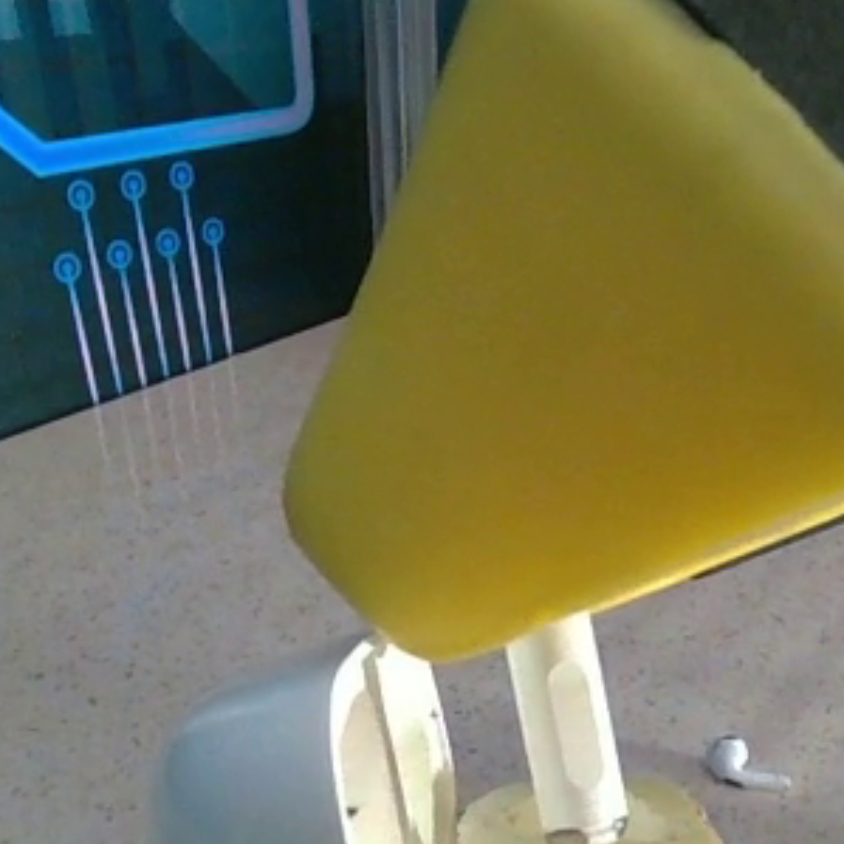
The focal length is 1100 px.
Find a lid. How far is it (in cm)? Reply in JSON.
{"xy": [303, 791], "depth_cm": 5.9}
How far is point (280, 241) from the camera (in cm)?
78.1
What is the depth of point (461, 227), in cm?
5.5
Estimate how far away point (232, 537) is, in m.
0.561
